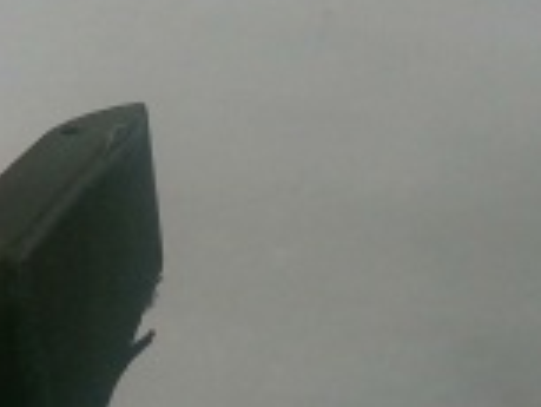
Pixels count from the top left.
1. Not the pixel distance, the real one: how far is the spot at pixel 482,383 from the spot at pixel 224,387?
Close to 47 millimetres.
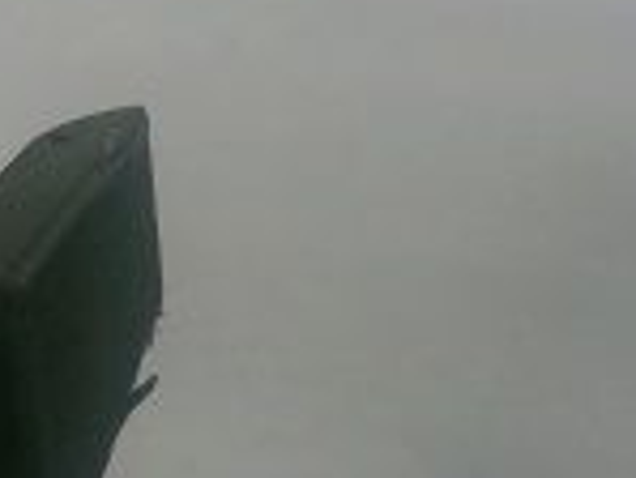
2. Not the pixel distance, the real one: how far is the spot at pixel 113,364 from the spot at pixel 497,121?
Close to 111 millimetres.
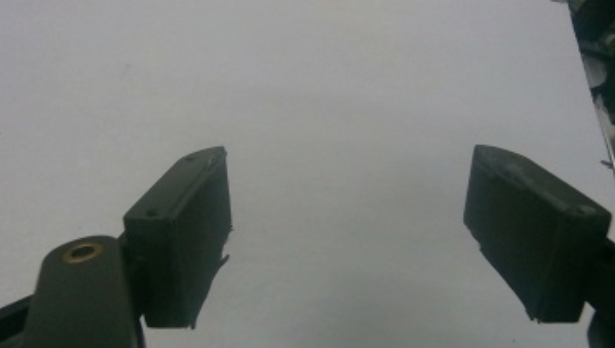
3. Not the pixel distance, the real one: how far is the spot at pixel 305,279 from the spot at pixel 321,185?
Close to 42 millimetres.
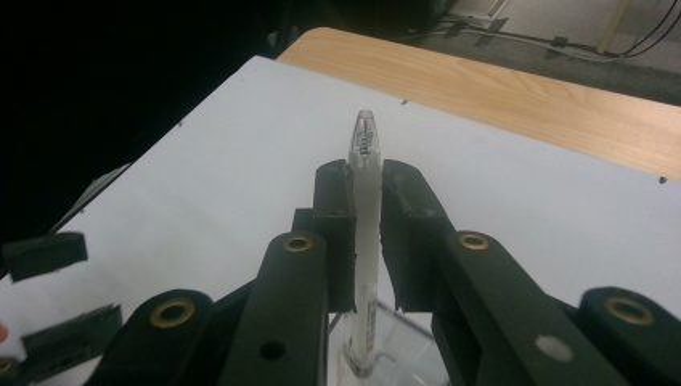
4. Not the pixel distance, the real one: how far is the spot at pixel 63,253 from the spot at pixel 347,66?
Close to 324 millimetres.
